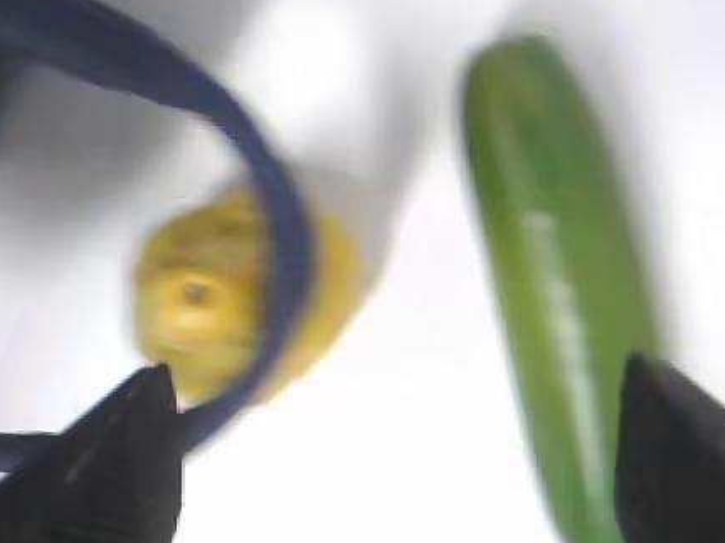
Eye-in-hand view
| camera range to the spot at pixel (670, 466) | 9.9 centimeters. |
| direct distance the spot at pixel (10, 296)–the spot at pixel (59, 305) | 3.4 centimeters. |
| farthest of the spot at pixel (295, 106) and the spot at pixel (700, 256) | The spot at pixel (295, 106). |
